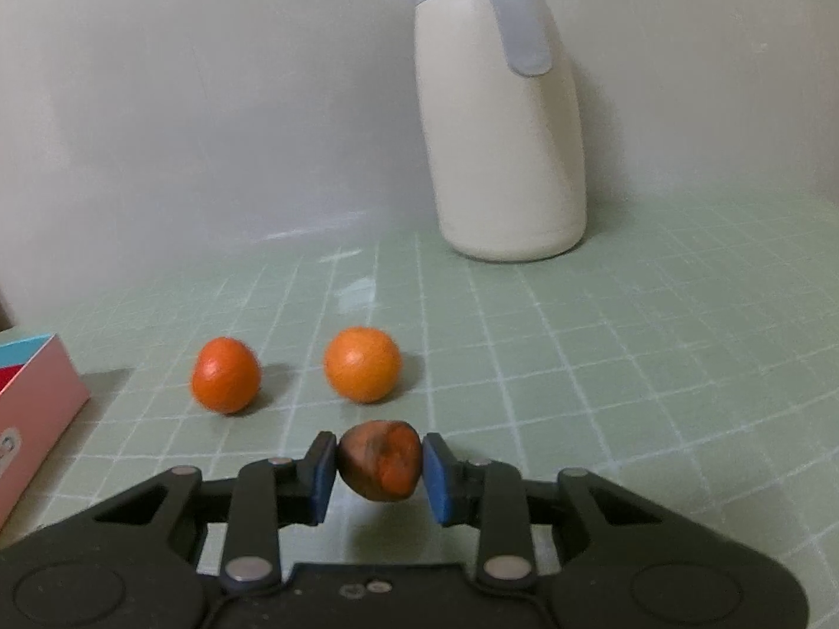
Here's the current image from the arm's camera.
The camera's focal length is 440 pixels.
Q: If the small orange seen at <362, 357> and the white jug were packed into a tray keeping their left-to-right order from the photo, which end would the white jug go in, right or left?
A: right
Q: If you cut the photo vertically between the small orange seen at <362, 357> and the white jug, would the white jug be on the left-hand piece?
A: no
